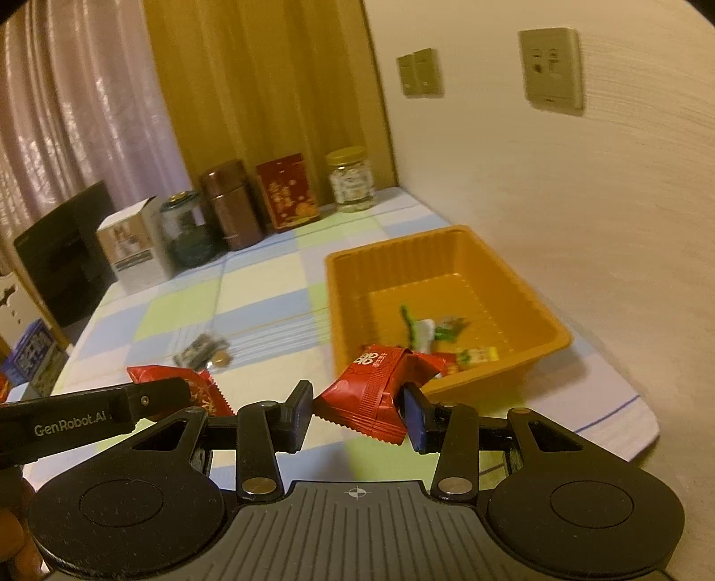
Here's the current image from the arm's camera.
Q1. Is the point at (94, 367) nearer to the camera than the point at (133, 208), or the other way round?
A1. point at (94, 367)

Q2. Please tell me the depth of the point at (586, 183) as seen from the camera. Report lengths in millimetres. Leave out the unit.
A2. 260

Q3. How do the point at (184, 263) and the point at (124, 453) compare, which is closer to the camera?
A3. point at (124, 453)

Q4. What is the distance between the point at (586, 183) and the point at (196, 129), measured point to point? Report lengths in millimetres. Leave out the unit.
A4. 771

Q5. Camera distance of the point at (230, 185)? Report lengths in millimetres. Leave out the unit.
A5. 655

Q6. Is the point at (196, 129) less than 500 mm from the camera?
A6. No

